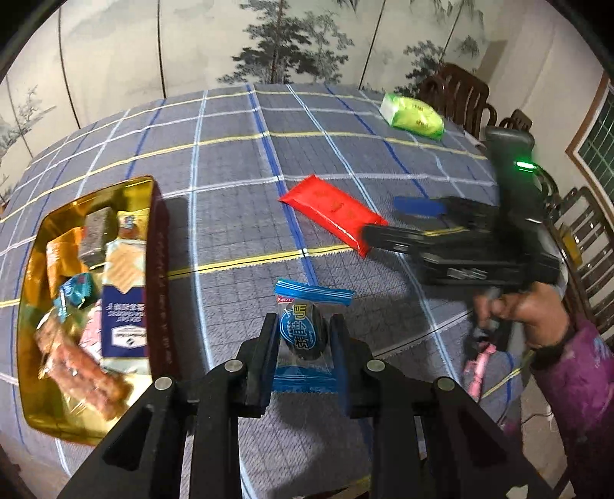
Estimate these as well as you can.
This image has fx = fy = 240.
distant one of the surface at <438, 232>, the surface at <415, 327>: surface at <438, 232>
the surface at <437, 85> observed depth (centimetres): 89.7
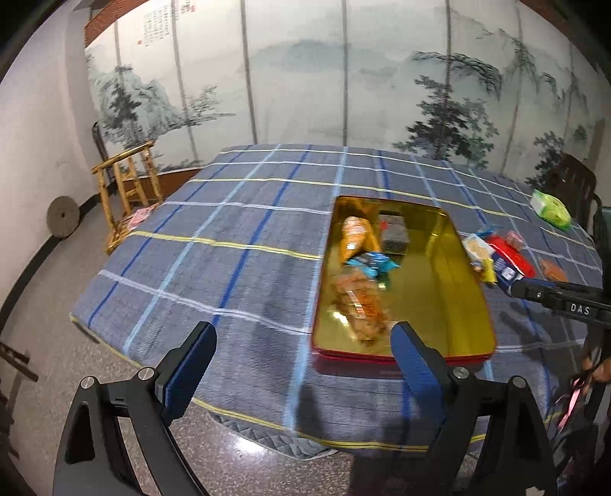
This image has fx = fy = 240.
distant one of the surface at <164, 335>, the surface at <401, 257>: surface at <401, 257>
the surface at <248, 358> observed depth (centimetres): 21.1
